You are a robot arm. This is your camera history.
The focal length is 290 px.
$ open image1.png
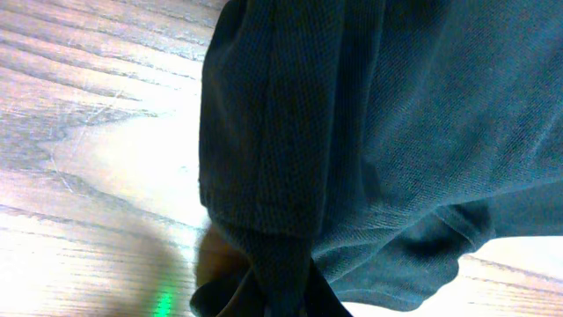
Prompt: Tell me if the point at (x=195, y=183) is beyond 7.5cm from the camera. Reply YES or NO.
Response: YES

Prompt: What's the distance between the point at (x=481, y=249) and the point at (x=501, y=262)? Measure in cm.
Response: approximately 2.4cm

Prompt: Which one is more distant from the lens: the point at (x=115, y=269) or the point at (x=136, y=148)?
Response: the point at (x=115, y=269)

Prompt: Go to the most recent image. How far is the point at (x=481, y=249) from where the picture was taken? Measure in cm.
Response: approximately 18.4cm

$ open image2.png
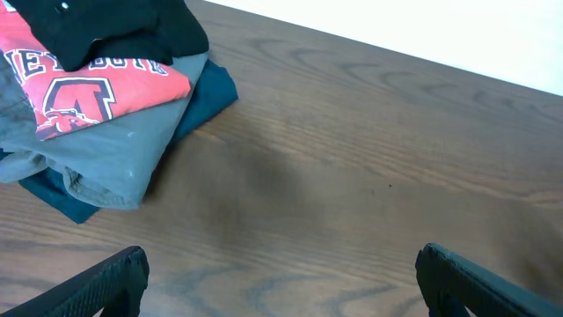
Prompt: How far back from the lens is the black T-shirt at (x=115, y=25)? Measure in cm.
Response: approximately 30.7cm

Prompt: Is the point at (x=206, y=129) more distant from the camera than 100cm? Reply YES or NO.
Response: NO

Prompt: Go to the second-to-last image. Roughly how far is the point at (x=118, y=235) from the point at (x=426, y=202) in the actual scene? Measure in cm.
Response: approximately 17.1cm

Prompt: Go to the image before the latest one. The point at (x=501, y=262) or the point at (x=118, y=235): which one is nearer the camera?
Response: the point at (x=118, y=235)

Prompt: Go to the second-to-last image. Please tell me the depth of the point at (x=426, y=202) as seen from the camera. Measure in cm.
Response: approximately 14.6cm

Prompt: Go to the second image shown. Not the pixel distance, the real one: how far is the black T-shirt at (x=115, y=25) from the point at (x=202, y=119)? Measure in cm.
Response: approximately 16.8cm

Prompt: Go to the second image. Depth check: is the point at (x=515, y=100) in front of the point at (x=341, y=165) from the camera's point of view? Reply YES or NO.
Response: NO

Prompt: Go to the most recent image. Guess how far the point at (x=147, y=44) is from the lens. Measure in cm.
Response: approximately 34.6cm

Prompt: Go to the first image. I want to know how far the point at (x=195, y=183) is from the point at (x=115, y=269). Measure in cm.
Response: approximately 8.7cm

